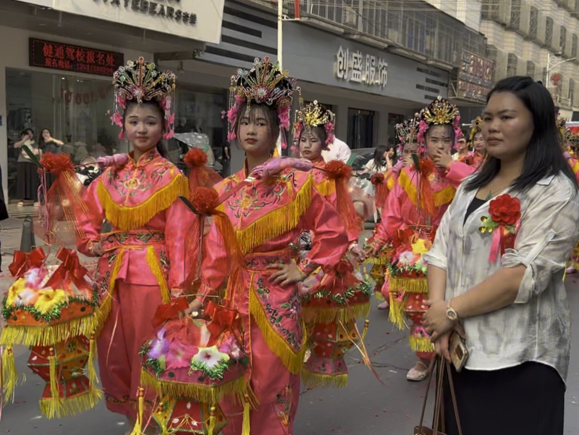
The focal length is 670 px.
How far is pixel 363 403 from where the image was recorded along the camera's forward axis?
4565mm

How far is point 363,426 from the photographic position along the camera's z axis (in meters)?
4.16

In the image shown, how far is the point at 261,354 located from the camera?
306cm

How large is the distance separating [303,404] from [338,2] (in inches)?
664

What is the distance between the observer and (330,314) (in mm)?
3878

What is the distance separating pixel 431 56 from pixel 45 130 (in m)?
17.1

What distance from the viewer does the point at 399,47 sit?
2294 cm

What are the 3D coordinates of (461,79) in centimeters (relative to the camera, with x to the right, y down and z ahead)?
(716, -572, 2835)

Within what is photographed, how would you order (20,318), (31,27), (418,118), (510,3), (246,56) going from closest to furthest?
(20,318) < (418,118) < (31,27) < (246,56) < (510,3)

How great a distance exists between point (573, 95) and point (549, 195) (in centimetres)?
4816

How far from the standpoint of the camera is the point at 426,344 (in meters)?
4.67

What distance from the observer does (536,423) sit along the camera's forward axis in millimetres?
2214

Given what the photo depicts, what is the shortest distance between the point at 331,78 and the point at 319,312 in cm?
1628

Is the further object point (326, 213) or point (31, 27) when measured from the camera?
point (31, 27)

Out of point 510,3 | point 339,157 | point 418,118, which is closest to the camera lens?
point 418,118

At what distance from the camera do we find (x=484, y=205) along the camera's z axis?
2301 millimetres

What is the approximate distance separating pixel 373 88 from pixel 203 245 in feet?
64.0

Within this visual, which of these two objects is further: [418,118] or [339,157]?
[339,157]

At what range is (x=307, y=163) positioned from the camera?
3.26m

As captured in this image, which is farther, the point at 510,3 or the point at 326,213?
the point at 510,3

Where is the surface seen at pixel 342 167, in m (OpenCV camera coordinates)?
(0.32, -0.30, 4.09)

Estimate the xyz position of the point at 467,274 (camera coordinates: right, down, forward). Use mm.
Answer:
(608, 194, 2312)

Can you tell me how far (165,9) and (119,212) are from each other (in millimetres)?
9851
